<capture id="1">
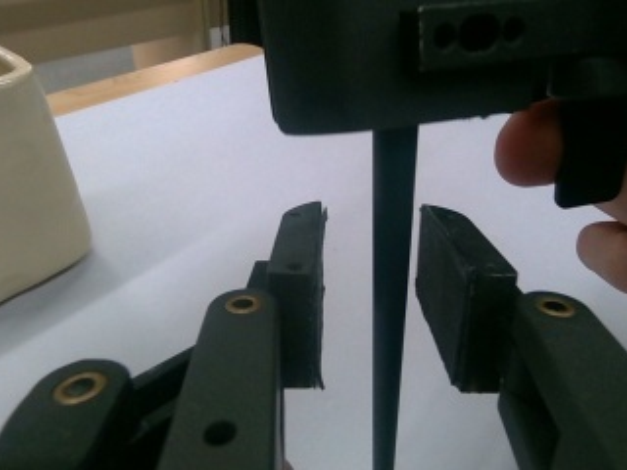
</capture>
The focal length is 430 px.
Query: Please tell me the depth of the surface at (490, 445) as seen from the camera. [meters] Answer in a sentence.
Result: The image puts the surface at (490, 445) at a depth of 0.182 m.
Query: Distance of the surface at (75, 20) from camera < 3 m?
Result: Yes.
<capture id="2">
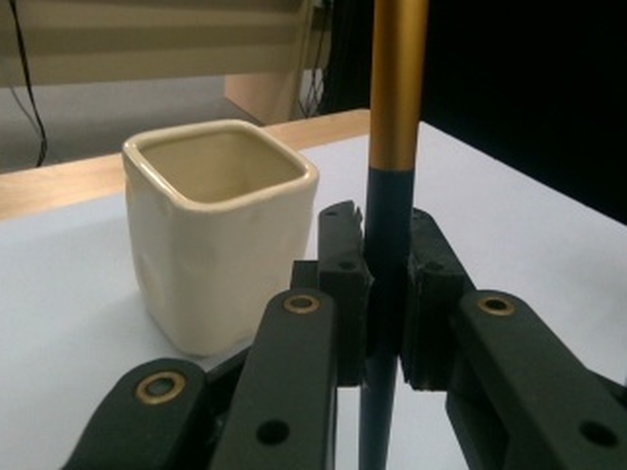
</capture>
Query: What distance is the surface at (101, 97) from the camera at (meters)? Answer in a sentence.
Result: The range from the camera to the surface at (101, 97) is 2.150 m.
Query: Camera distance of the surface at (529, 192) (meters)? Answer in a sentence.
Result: The image puts the surface at (529, 192) at a depth of 0.488 m.
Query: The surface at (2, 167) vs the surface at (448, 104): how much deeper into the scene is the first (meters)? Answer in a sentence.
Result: The range offset of the surface at (2, 167) beyond the surface at (448, 104) is 0.299 m.
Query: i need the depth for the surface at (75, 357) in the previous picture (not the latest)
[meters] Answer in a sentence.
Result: From the lens, the surface at (75, 357) in the previous picture (not the latest) is about 0.205 m away.
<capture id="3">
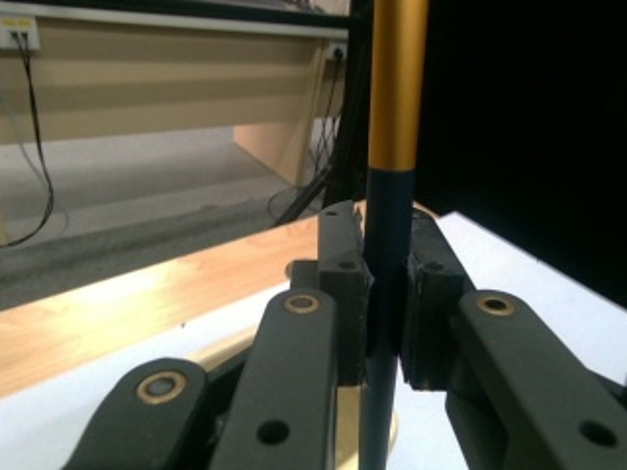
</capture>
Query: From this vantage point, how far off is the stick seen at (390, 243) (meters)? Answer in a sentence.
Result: The depth of the stick seen at (390, 243) is 0.084 m.
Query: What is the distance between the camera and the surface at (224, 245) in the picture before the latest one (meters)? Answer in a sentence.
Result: The camera sees the surface at (224, 245) in the picture before the latest one at a depth of 0.196 m.
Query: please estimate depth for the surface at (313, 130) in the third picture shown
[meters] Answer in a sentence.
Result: The scene depth at the surface at (313, 130) in the third picture shown is 1.879 m.
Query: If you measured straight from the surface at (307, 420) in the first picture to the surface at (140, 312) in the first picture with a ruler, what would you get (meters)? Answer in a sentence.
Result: The distance from the surface at (307, 420) in the first picture to the surface at (140, 312) in the first picture is 0.105 m.
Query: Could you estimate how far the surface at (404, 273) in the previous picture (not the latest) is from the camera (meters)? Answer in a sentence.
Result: The scene depth at the surface at (404, 273) in the previous picture (not the latest) is 0.086 m.
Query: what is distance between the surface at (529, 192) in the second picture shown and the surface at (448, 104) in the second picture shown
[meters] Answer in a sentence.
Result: The direct distance between the surface at (529, 192) in the second picture shown and the surface at (448, 104) in the second picture shown works out to 0.822 m.
